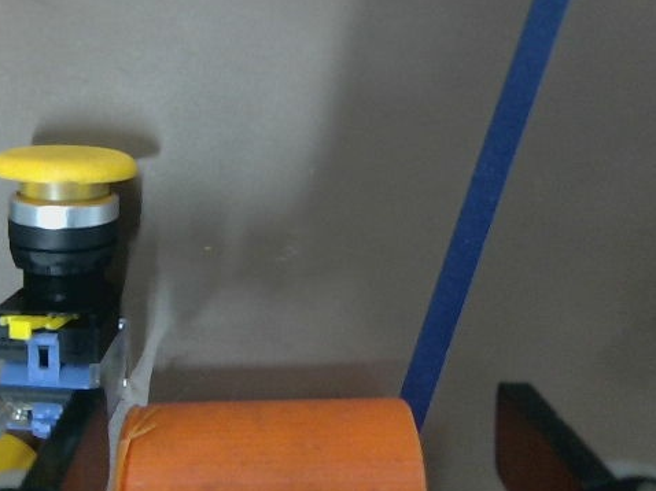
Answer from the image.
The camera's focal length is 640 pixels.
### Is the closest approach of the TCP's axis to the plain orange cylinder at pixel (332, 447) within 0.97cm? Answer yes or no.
No.

